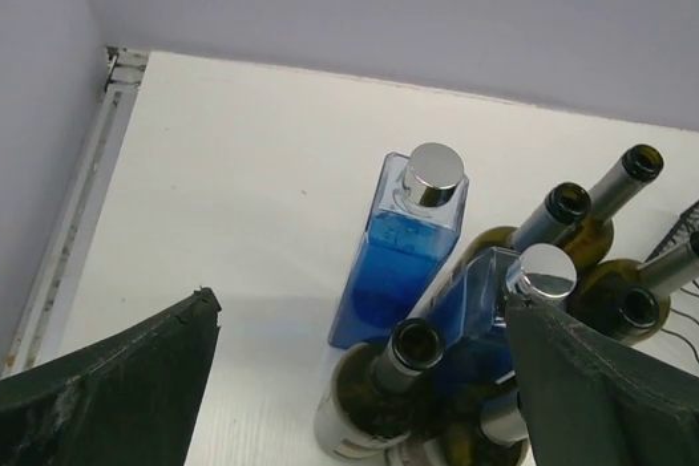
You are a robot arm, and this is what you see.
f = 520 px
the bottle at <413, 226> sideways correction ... right 2.4 centimetres
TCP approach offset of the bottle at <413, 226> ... 14.0 centimetres
